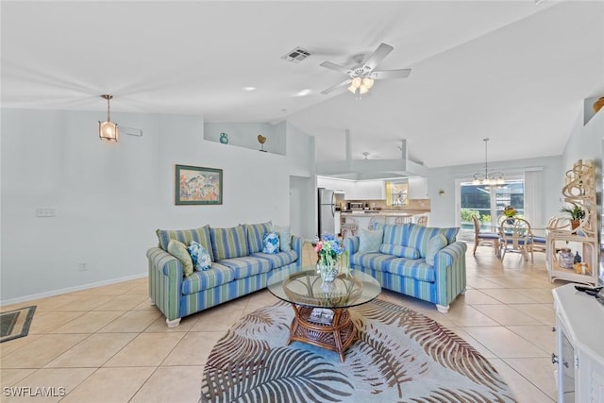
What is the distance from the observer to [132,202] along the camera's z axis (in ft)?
13.4

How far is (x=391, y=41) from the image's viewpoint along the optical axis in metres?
2.88

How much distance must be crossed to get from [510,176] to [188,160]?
8251mm

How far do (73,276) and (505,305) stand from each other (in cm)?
580

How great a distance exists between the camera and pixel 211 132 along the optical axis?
544cm

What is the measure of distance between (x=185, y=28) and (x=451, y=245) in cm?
373

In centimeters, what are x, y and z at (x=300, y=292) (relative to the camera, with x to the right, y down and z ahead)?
(-1, 84, 231)

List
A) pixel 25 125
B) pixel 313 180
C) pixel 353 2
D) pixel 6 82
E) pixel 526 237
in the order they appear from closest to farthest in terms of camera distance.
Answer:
1. pixel 353 2
2. pixel 6 82
3. pixel 25 125
4. pixel 526 237
5. pixel 313 180

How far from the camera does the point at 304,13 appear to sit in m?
2.14

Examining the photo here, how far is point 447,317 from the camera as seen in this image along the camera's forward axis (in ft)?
9.05

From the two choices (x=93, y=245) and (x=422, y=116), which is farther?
(x=422, y=116)

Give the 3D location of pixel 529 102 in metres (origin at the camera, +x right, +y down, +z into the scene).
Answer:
(3.93, -1.71, 4.32)

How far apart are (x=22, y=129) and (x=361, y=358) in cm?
488

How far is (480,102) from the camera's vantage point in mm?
4492

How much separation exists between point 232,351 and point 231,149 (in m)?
4.02

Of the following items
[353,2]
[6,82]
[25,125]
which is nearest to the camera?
[353,2]

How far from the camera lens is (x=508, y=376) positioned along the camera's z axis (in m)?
1.84

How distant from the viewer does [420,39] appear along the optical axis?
113 inches

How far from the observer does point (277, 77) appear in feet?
11.2

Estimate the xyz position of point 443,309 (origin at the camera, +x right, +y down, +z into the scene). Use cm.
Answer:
(162, 124, 288)

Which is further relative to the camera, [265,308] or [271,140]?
[271,140]

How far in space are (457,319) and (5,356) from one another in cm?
424

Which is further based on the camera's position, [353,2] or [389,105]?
[389,105]
